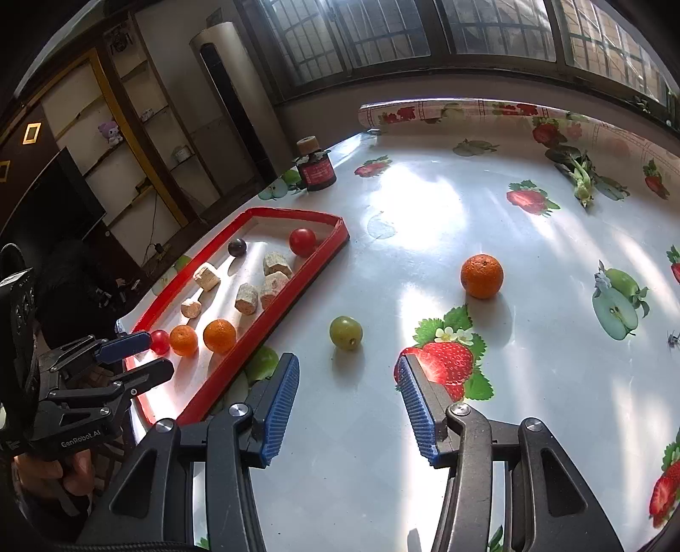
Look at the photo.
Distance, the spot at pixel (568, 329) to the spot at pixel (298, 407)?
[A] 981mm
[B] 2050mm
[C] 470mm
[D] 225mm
[D]
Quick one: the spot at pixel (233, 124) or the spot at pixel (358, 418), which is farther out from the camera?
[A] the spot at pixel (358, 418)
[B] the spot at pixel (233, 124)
[B]
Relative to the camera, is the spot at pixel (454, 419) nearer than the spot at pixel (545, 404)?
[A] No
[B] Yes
[B]
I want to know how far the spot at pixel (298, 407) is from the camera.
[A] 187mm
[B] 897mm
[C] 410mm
[A]
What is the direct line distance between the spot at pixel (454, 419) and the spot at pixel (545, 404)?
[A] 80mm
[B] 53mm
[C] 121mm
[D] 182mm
[C]
